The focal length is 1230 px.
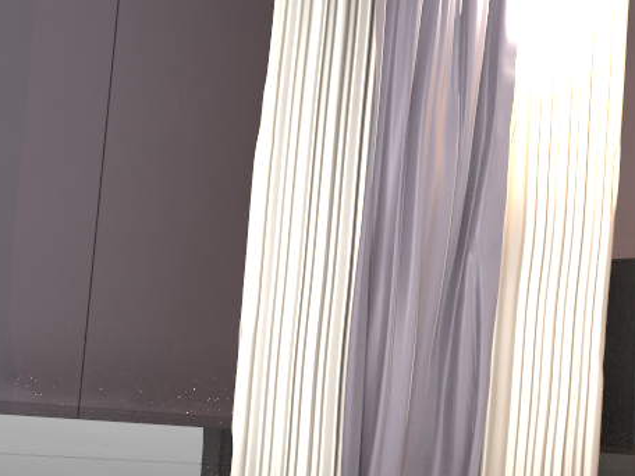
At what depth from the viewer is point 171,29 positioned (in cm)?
613

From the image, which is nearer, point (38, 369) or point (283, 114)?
point (283, 114)

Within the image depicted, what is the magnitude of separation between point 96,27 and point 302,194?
1.54 metres

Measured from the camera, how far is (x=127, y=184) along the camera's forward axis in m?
5.97

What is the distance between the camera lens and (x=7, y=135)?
18.7 ft

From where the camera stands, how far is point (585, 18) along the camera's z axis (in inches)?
233

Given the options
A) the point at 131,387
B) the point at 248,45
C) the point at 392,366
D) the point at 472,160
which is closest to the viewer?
the point at 392,366

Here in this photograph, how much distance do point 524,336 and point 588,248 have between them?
1.80 feet

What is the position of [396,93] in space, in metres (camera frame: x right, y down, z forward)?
(0.32, -0.60, 5.20)

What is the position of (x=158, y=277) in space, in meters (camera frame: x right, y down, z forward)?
(-0.78, 0.20, 6.02)

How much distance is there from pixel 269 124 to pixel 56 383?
5.52 feet

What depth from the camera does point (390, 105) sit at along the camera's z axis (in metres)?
5.20

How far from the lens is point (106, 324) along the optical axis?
5875mm

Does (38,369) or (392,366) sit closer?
(392,366)

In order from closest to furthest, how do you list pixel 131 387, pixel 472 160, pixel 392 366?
pixel 392 366, pixel 472 160, pixel 131 387

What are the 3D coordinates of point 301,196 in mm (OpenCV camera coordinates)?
(-68, -169, 5118)

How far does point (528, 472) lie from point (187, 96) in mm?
2440

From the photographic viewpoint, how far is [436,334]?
17.4 ft

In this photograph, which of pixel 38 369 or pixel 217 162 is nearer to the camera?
pixel 38 369

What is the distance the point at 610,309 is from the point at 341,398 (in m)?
2.67

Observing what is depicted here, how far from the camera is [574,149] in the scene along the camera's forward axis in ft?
19.1

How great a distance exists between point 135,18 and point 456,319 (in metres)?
2.16

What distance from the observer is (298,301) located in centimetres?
505
